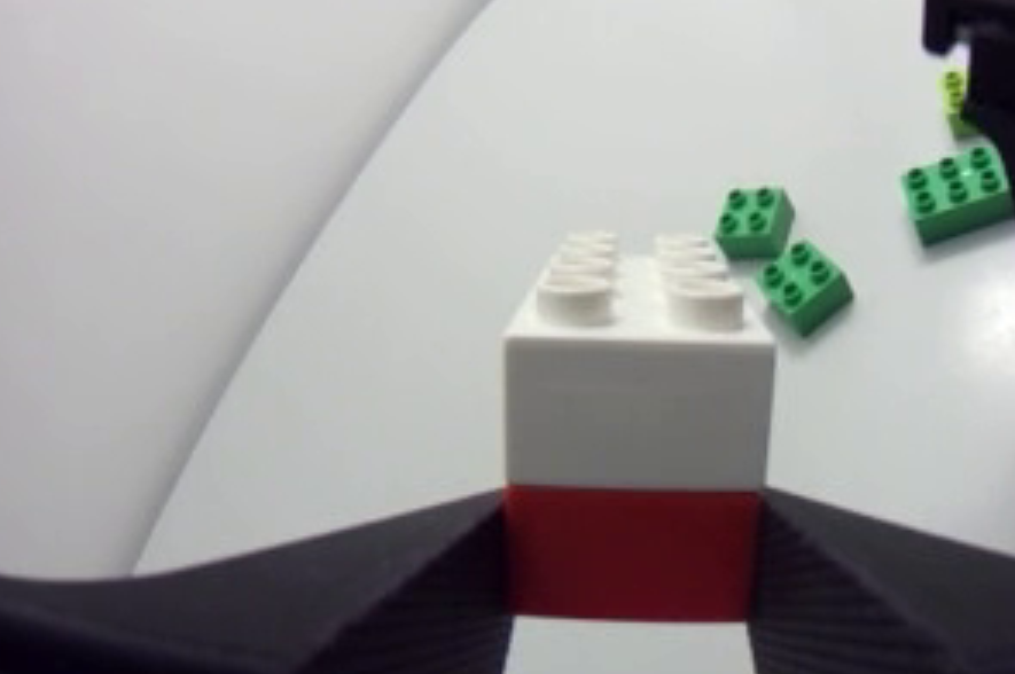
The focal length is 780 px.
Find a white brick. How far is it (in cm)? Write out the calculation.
Pixel: (641, 349)
Endpoints: (507, 361), (772, 361)
Span in the image = 772 - 507 = 265 px
Physical span: about 3.3 cm
Depth = focal length * physical span / span in the image = 780 * 3.3 / 265 = 9.7 cm
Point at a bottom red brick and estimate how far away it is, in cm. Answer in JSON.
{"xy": [617, 555], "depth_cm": 10.0}
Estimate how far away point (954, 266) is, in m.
0.329
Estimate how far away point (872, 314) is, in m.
0.336
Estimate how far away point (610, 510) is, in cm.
9.9
